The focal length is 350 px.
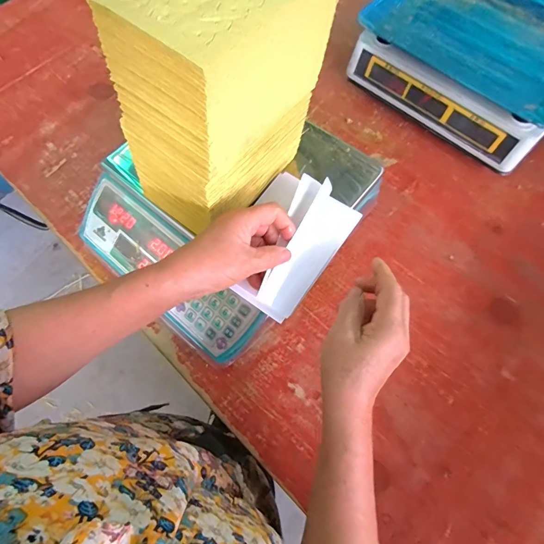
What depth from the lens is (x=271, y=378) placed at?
44.9cm

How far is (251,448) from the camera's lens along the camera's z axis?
0.418m

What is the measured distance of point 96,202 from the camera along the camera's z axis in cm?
47.6

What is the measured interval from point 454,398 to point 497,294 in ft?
0.529

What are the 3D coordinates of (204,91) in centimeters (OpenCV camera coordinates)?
(-4.8, -12.7, 24.6)

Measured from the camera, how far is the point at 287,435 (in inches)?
16.66

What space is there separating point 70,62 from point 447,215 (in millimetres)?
751

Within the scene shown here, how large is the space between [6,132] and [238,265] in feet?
1.907

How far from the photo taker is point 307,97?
369mm

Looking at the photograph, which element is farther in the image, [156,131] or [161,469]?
[156,131]

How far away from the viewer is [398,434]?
1.376 ft

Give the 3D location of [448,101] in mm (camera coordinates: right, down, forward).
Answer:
(269, -261, 530)

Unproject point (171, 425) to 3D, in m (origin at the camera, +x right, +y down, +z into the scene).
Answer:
(-0.122, 0.188, 0.425)

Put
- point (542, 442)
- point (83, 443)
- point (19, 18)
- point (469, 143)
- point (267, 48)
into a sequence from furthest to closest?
point (19, 18) → point (469, 143) → point (542, 442) → point (267, 48) → point (83, 443)

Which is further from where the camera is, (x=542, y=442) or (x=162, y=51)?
(x=542, y=442)

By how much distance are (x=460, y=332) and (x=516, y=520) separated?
0.208 metres

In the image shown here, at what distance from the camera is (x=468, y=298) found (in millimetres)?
481

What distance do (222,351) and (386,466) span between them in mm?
235

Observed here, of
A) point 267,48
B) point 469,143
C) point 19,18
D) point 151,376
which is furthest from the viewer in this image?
point 151,376

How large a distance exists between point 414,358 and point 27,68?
0.859m

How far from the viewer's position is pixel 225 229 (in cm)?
32.0

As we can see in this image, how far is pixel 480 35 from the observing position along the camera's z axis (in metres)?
0.530

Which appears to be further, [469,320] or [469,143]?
[469,143]
